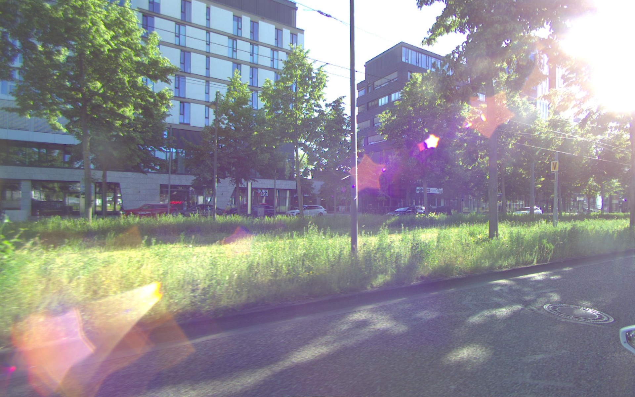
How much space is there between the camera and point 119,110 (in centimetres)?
1562

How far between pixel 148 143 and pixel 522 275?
2471 centimetres

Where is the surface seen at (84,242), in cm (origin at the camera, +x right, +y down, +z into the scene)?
(-647, 109, 896)

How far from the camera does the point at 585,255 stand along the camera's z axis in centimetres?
860

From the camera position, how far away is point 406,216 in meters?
20.5

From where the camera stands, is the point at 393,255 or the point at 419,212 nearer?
the point at 393,255

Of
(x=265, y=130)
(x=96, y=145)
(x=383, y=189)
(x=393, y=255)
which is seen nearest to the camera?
(x=393, y=255)

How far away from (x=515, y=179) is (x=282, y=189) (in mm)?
35986

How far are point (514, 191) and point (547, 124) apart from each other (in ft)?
57.2

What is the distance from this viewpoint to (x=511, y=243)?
8.09 m

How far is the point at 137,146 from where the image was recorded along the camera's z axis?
22974 millimetres

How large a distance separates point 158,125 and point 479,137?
2577 cm

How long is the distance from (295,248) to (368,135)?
58744 mm

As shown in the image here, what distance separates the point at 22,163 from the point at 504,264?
40.9 m

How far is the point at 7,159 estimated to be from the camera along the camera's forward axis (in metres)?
30.7

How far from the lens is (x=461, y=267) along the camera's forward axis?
6.23 m

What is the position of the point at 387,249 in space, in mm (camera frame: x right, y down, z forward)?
(1347, 938, 6527)

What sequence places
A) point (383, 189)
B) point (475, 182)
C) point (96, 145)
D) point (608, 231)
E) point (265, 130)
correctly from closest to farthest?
1. point (608, 231)
2. point (265, 130)
3. point (96, 145)
4. point (475, 182)
5. point (383, 189)

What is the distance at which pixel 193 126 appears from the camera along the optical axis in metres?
39.0

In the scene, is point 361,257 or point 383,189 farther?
point 383,189

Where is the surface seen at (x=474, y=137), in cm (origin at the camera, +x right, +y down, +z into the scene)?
(1313, -520, 2765)

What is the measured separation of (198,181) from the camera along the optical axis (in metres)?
27.1

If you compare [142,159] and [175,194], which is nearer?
[142,159]
